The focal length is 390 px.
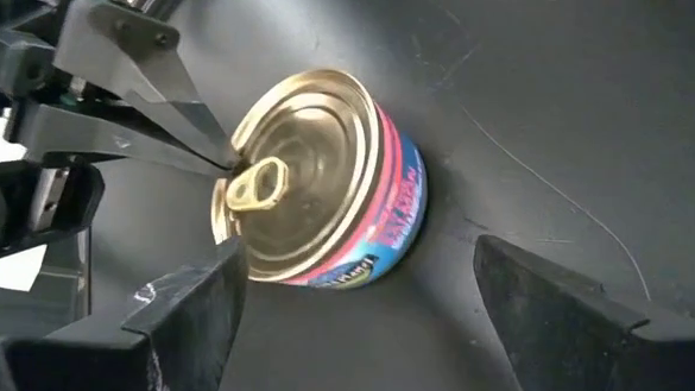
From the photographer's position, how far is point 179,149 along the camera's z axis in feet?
0.539

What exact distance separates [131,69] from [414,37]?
13.2 centimetres

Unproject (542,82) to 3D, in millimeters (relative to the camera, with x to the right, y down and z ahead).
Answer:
(74, -43, 149)

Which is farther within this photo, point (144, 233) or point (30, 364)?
point (144, 233)

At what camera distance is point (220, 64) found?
0.314 metres

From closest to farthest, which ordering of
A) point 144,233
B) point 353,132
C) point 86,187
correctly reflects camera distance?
point 353,132 < point 86,187 < point 144,233

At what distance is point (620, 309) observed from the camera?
0.219ft

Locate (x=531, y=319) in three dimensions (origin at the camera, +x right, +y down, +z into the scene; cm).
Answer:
(3.9, 2.6, 8.3)

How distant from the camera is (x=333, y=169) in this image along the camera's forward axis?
13.8 cm

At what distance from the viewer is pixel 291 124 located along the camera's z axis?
156 mm

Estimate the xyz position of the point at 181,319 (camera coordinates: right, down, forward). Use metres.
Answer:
(-0.029, 0.022, 0.067)

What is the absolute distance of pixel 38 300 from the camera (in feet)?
6.741

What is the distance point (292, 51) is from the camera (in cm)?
25.6

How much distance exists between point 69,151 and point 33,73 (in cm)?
3.3

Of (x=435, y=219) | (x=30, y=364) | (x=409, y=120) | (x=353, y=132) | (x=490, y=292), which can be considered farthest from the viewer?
(x=409, y=120)

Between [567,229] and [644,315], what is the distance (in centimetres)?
6.7

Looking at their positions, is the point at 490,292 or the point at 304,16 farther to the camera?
the point at 304,16

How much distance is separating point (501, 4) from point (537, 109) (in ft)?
0.190

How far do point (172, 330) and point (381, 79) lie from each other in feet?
0.540

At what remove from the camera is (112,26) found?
150 mm

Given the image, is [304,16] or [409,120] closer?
[409,120]

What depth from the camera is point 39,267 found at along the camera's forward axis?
7.032 ft

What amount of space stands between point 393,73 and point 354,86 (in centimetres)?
6.4
